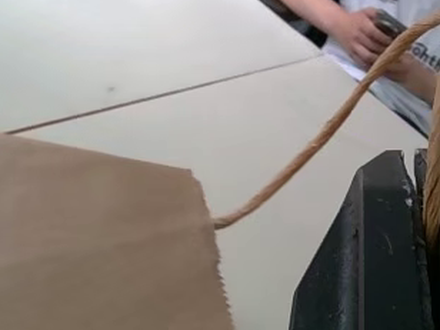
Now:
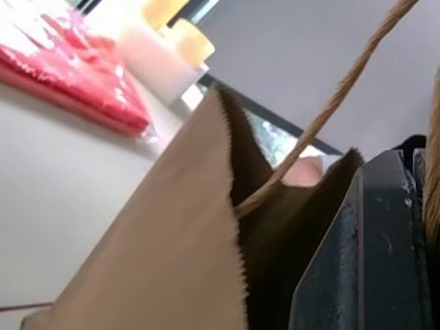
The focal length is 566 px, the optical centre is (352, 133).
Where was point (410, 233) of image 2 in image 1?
on the gripper
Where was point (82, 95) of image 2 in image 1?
out of view
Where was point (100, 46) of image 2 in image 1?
out of view
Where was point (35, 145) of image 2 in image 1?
out of view
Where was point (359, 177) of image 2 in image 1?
on the gripper
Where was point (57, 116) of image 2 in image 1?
out of view
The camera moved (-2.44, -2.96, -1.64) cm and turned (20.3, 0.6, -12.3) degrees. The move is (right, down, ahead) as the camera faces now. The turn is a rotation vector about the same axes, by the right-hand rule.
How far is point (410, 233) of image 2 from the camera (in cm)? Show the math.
In image 1: it moves with the camera, so can't triangulate
Depth by eye ≈ 6.8 cm
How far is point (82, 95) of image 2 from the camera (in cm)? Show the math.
In image 1: out of view, so can't triangulate
Depth by eye ≈ 50.0 cm
